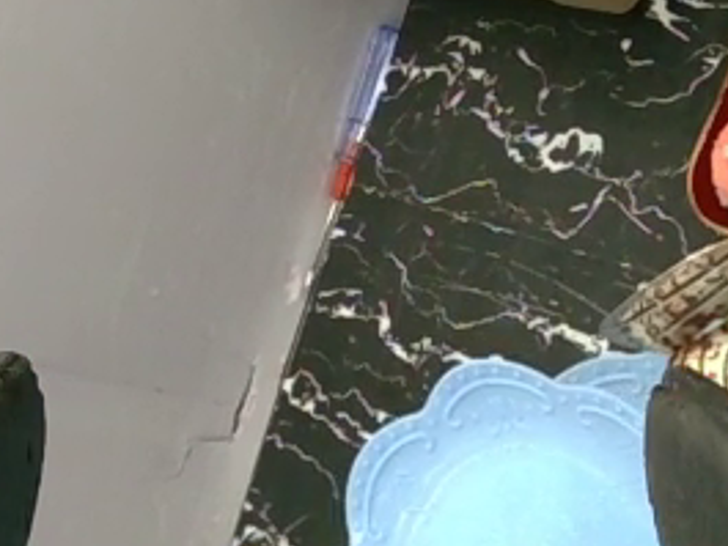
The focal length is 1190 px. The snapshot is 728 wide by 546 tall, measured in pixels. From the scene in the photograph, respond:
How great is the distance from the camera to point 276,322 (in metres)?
0.808

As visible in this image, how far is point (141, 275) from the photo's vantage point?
0.751 metres

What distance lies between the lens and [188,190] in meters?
0.755

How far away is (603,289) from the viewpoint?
23.91 inches

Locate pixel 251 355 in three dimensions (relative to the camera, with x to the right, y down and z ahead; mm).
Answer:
(-76, 55, 807)

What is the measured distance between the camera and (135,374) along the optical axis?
76.4 centimetres

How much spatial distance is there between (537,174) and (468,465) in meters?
0.330

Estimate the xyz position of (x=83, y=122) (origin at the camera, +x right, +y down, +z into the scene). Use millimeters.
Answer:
(-168, -91, 709)

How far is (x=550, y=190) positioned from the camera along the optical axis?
2.137 ft

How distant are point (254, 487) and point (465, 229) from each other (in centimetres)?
23.5

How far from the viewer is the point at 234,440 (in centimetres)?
81.0

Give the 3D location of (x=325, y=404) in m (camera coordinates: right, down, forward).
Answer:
(-0.024, 0.083, 0.754)

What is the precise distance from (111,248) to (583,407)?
1.512ft

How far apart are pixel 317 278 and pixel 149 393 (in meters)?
0.132

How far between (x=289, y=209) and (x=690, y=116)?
30.0cm

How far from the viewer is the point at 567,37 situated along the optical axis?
0.668 m

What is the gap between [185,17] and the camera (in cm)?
72.8
